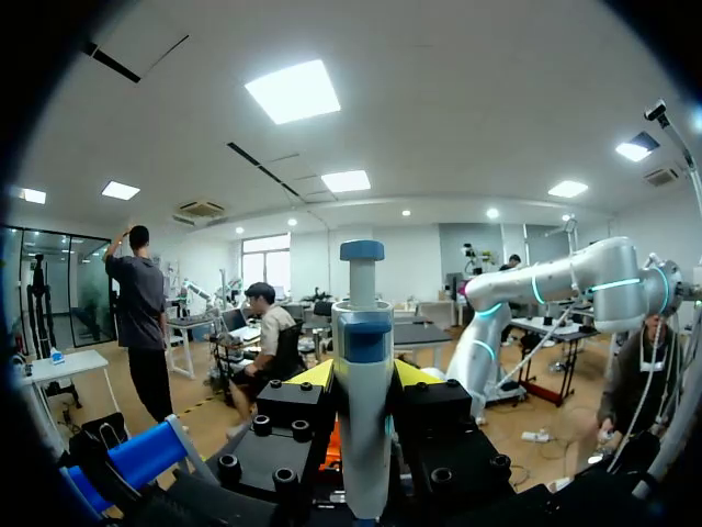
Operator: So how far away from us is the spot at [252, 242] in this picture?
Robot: 5.66 m
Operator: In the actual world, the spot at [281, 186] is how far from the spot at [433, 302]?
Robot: 3.70 m
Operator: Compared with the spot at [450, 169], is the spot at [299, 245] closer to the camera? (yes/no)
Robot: no
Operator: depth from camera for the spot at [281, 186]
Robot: 3.08 m
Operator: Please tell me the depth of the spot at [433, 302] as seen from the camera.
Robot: 4.78 m
